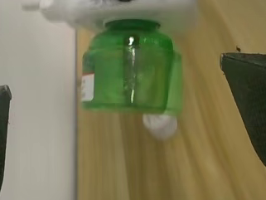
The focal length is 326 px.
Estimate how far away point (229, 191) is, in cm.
23.7
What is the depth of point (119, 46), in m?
0.108
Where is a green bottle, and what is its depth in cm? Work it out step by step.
Location: (132, 70)
Opposite edges: (83, 61), (181, 69)
Apparent span = sqrt((181 - 83)^2 + (69 - 61)^2) = 98 px
Actual span ≈ 3.3 cm
Distance = focal length * actual span / apparent span = 326 * 3.3 / 98 = 11.0 cm
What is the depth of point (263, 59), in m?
0.089
